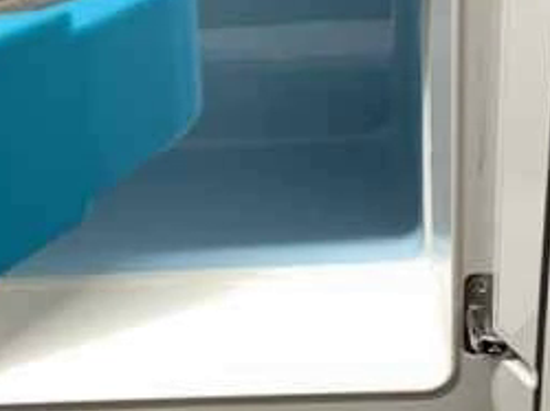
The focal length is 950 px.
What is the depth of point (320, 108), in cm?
53.5
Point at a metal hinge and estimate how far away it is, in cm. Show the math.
Location: (480, 339)
Edges: (470, 275), (488, 355)
Size in the image = √((488 - 470)² + (355 - 275)²) = 82 px
Physical size ≈ 2.8 cm
Depth = focal length × physical size / size in the image = 950 × 2.8 / 82 = 32.4 cm
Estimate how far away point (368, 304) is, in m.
0.404
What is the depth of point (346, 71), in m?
0.539
